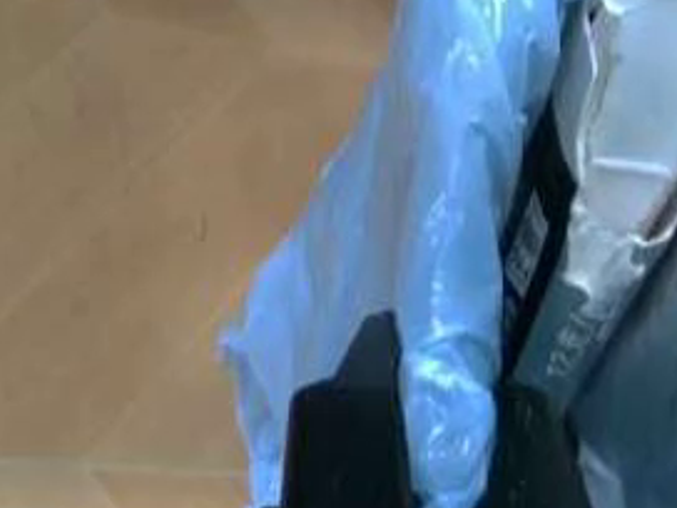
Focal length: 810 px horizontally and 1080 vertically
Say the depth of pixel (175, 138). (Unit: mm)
980 mm.

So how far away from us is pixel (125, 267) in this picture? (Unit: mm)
915 mm.

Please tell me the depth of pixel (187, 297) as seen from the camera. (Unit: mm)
929 mm.

